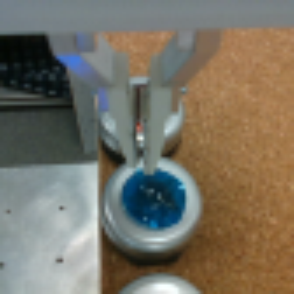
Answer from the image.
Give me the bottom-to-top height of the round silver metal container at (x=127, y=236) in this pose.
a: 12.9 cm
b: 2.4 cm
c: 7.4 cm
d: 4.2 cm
d
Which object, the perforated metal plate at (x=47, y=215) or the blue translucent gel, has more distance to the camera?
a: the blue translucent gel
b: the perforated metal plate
b
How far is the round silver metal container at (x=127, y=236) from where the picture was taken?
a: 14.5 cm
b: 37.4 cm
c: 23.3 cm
c
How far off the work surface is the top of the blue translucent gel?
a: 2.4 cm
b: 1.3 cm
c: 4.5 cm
c
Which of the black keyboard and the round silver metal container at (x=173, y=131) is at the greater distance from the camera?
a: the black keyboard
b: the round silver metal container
a
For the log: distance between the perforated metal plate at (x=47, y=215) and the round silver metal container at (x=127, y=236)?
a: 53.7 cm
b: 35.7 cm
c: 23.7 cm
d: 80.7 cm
a
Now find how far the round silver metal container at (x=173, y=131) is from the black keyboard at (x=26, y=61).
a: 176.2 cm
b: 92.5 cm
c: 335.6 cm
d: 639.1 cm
a
